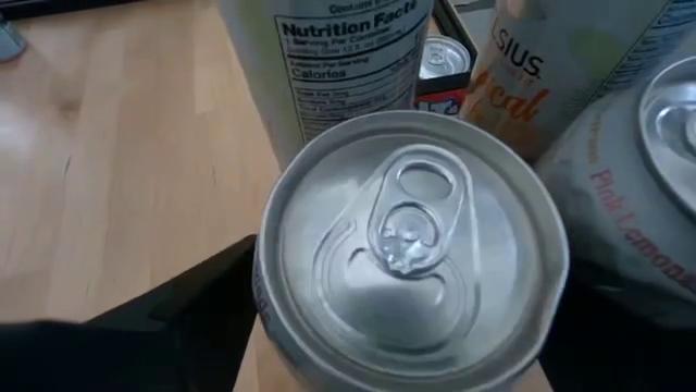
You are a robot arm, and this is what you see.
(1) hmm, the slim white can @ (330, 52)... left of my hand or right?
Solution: Should be left.
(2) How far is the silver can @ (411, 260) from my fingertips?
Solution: Around 4.0 centimeters to the silver can @ (411, 260).
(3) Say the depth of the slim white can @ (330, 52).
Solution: 8.1 centimeters from the camera.
